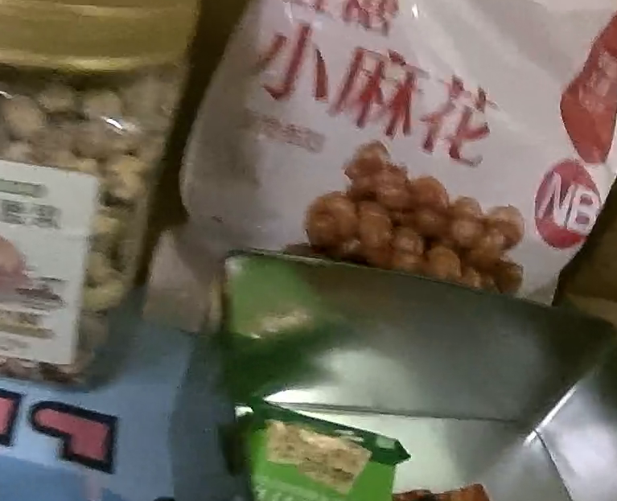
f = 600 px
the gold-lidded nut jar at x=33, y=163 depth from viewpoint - 16.4 cm.
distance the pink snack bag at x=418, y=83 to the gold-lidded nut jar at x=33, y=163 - 14.0 cm.
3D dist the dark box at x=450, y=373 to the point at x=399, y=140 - 10.8 cm.
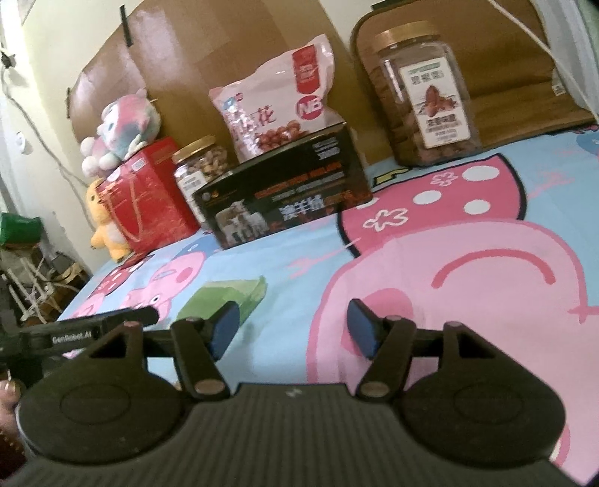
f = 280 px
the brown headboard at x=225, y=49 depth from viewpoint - 41.6 cm.
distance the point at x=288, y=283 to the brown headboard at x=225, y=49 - 44.9 cm.
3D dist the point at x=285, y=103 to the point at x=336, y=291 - 32.6 cm.
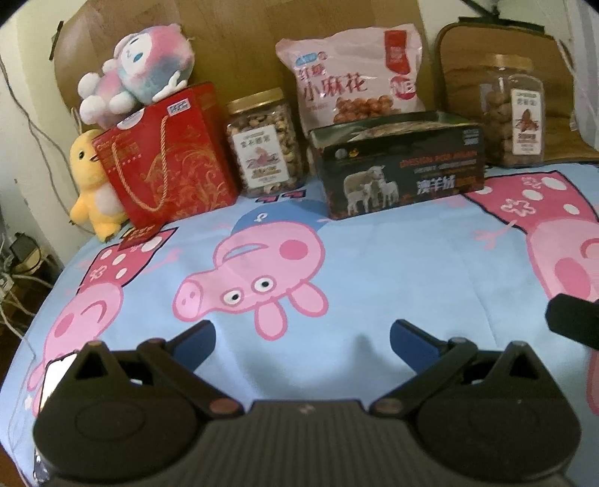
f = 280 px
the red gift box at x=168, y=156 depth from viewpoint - 35.5 cm.
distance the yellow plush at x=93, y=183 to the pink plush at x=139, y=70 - 21.9 cm.
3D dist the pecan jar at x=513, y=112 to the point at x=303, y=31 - 34.3 cm.
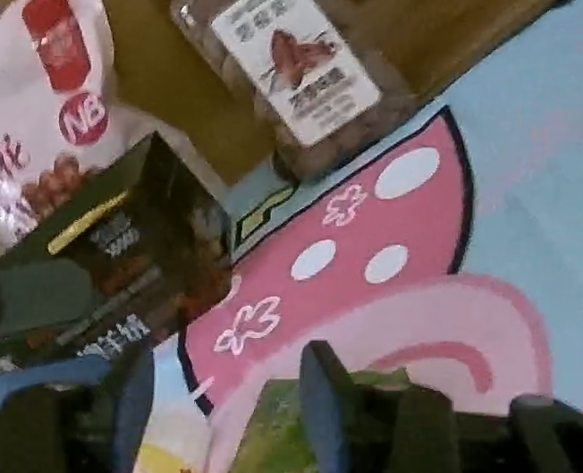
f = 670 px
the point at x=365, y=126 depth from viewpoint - 38.9 cm.
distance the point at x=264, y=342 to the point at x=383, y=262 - 6.8 cm.
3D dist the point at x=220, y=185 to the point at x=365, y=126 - 15.5 cm.
